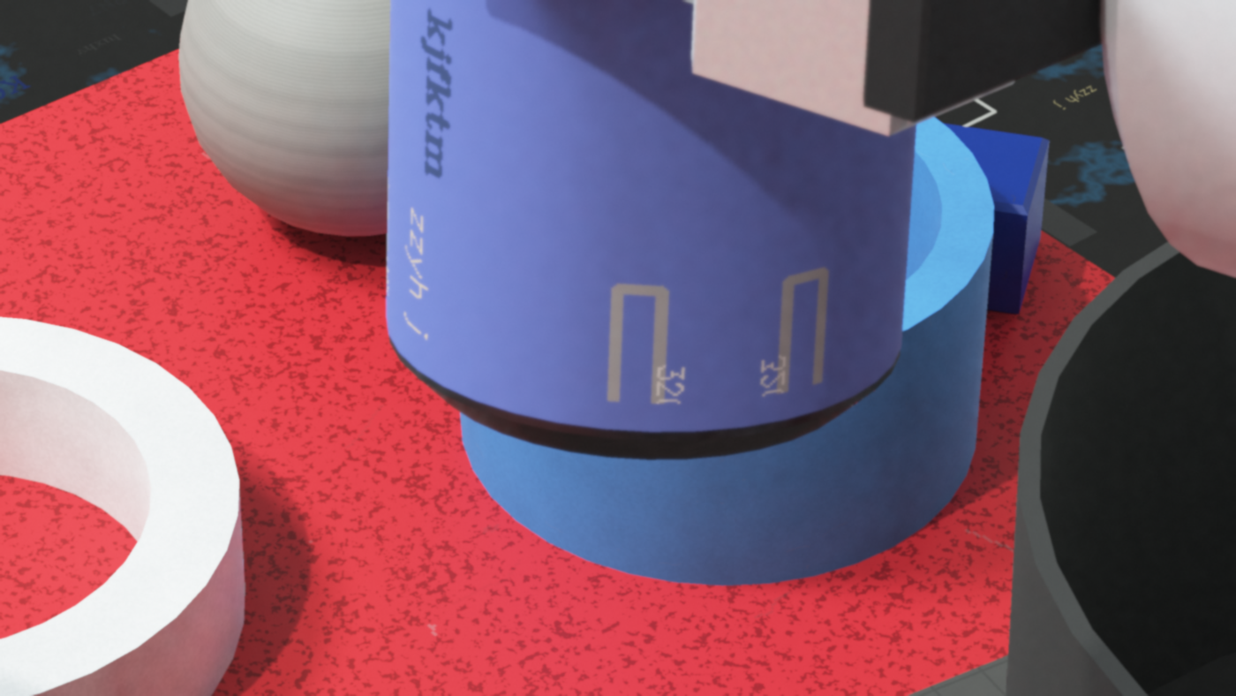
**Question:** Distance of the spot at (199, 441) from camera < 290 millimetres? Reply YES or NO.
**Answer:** NO.

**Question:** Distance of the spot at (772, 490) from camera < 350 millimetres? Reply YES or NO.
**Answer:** NO.

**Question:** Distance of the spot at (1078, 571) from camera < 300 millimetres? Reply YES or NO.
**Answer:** NO.

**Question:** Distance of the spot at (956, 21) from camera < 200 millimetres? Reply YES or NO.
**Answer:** NO.

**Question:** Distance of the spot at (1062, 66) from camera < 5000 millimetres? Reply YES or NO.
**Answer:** YES.

